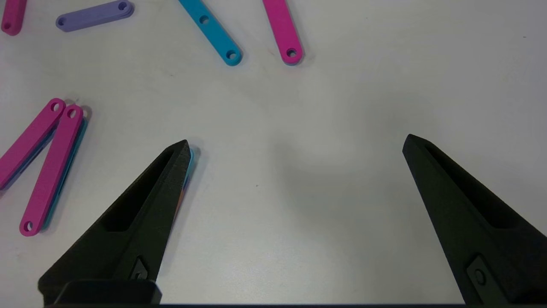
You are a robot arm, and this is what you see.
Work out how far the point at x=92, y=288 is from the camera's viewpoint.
2.4in.
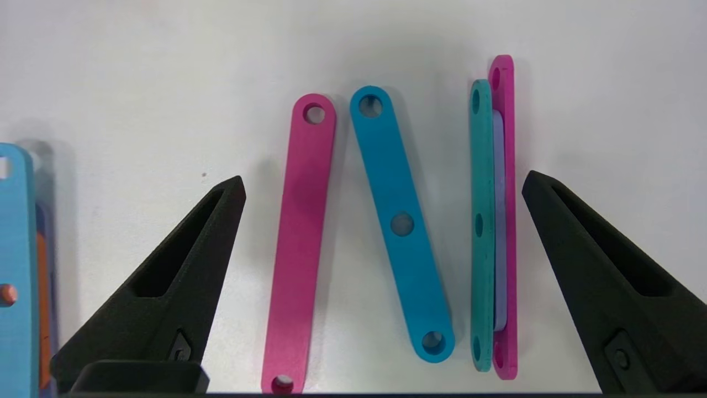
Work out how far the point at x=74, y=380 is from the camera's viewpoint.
2.5in.
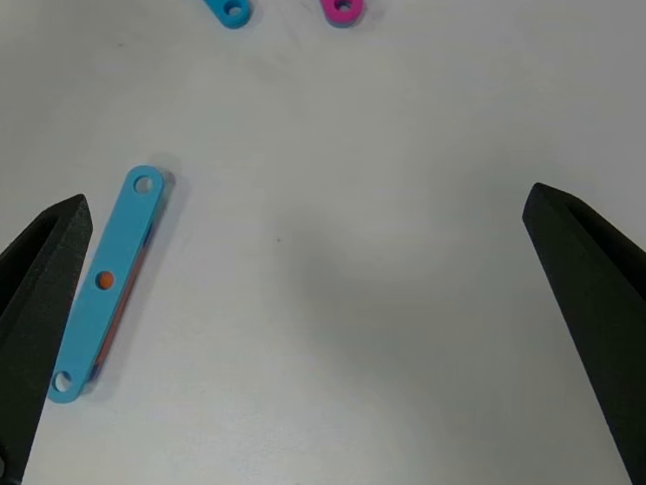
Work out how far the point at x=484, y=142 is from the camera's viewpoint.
11.0in.
